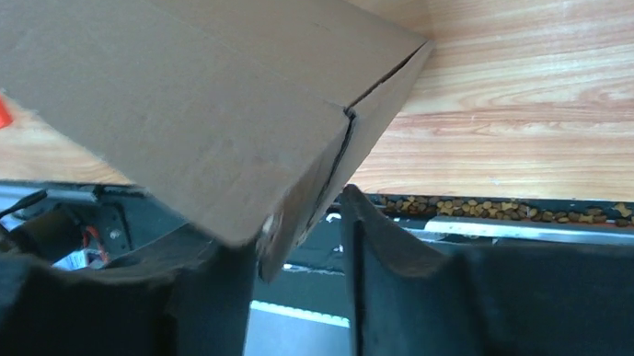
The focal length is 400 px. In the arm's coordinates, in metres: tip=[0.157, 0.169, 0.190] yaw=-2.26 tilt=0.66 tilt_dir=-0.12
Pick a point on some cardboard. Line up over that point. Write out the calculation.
Cardboard: pixel (245, 108)
Spot straight below the gripper: (399, 92)
Offset right in the image ≈ -0.006 m
Offset up in the image ≈ 0.037 m, ignoring height (the point only appears below the landing spot because of the viewpoint)
Image right, in the arm's axes = (cos(yaw), sin(yaw)) = (cos(-2.26), sin(-2.26)) = (-0.636, -0.772)
Image up, in the arm's axes = (-sin(yaw), cos(yaw)) = (0.772, -0.636)
Move = offset right × image right + offset up × image up = -0.006 × (-0.636, -0.772) + 0.037 × (0.772, -0.636) = (0.032, -0.019) m
Goal = tip + move = (0.157, 0.169) + (0.032, -0.019) = (0.189, 0.150) m
Length of the move = √(0.032² + (-0.019)²) = 0.037 m
Lined up already (within 0.02 m)? 0.037 ≥ 0.02, so no
